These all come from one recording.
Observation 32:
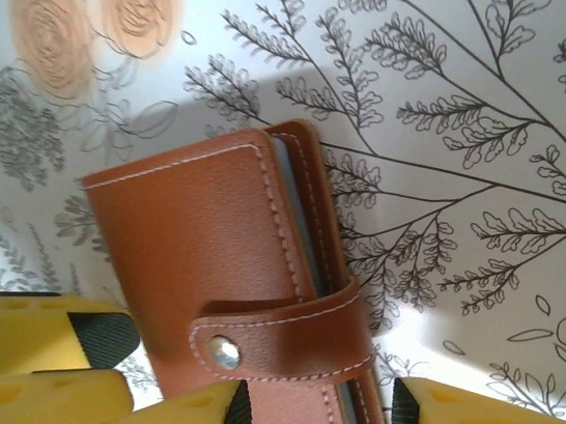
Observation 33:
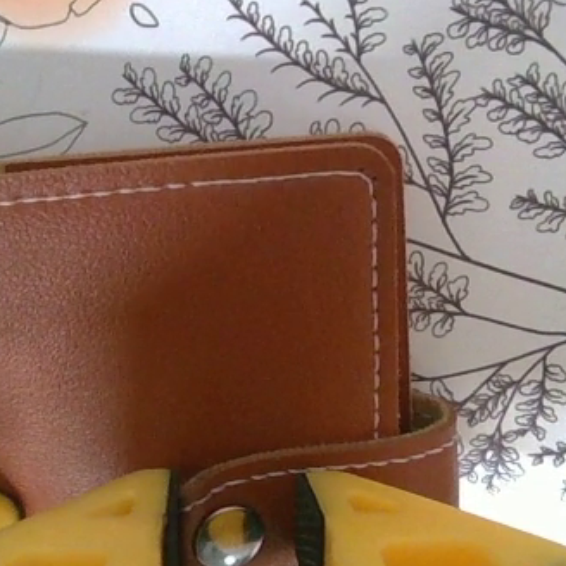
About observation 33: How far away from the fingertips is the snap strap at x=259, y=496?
0.004 meters

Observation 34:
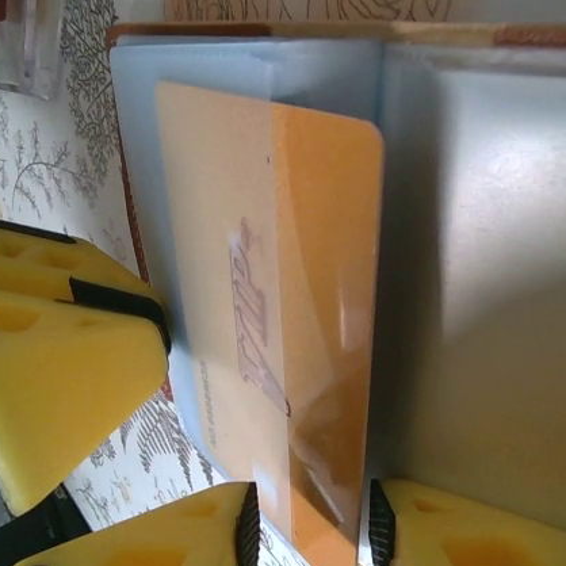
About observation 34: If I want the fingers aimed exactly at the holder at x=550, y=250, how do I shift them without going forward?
right by 0.028 meters, up by 0.050 meters

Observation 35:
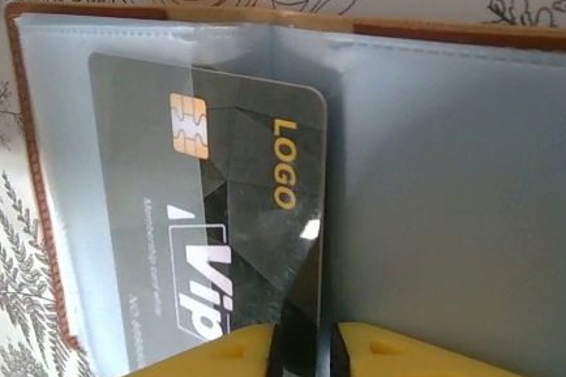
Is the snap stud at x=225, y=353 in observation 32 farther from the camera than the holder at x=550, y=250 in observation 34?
yes

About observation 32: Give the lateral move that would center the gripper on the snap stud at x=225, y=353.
left by 0.024 meters

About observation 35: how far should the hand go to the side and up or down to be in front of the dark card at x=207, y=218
left by 0.019 meters, up by 0.020 meters

